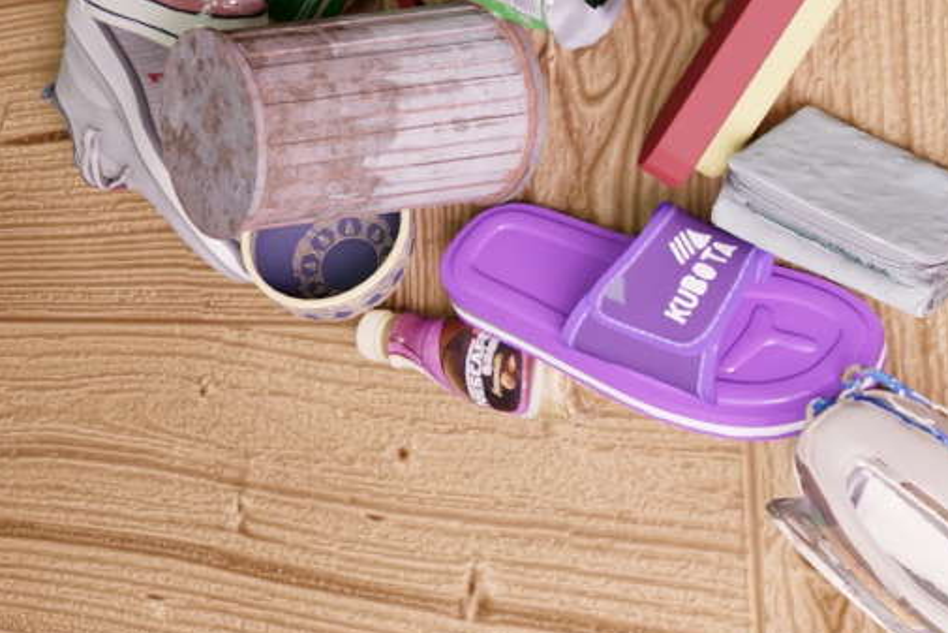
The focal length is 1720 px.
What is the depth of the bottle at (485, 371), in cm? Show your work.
Edges: (360, 317), (587, 412)
Real span across the view ≈ 15.2 cm
Span in pixels = √((587 - 360)² + (412 - 317)²) = 246 px
Depth = focal length · real span / span in pixels = 1720 · 15.2 / 246 = 106.3 cm
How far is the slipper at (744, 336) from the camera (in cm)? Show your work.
Edges: (472, 218), (832, 396)
Real span across the view ≈ 22.4 cm
Span in pixels = √((832 - 472)² + (396 - 218)²) = 402 px
Depth = focal length · real span / span in pixels = 1720 · 22.4 / 402 = 95.8 cm
